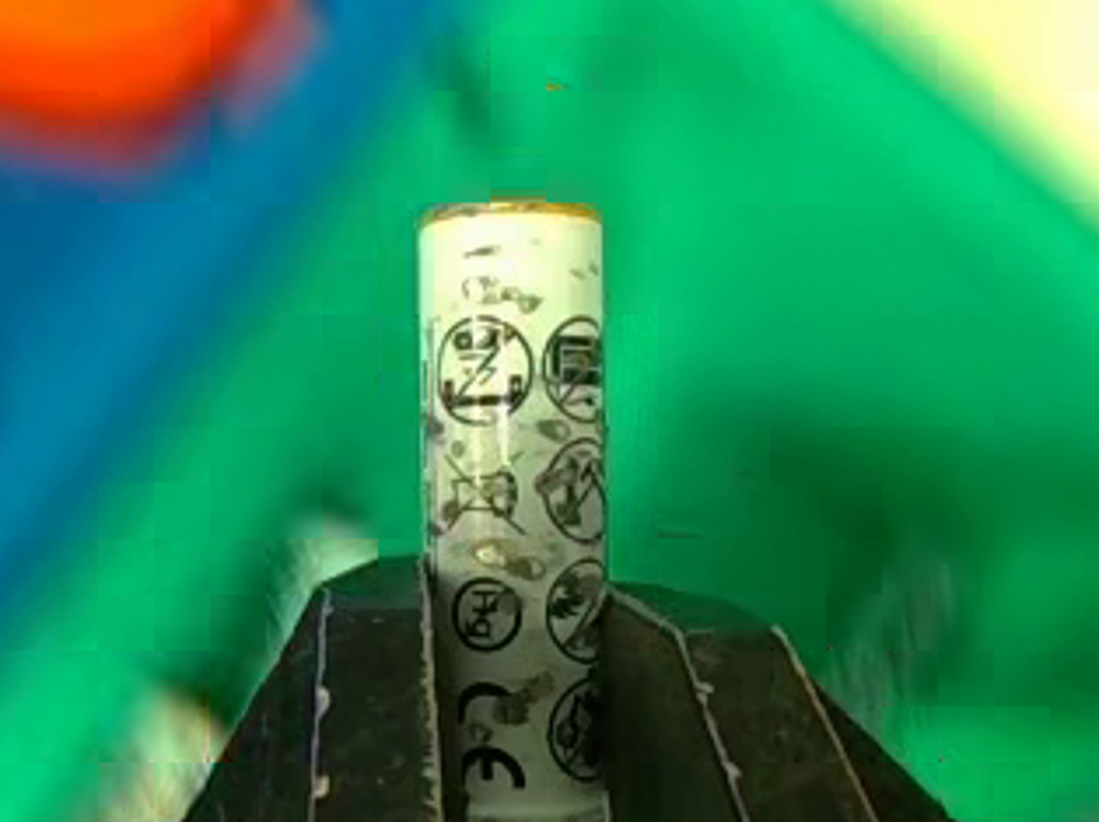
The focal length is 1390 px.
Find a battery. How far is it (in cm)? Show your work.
Position in the image: (516, 529)
Edge pixels: (424, 529), (603, 527)
Size in pixels = √((603 - 424)² + (529 - 527)²) = 179 px
True size ≈ 1.3 cm
Depth = focal length · true size / size in pixels = 1390 · 1.3 / 179 = 10.1 cm
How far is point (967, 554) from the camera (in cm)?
17.3
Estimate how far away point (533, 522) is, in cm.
9.8
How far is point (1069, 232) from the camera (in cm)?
13.3
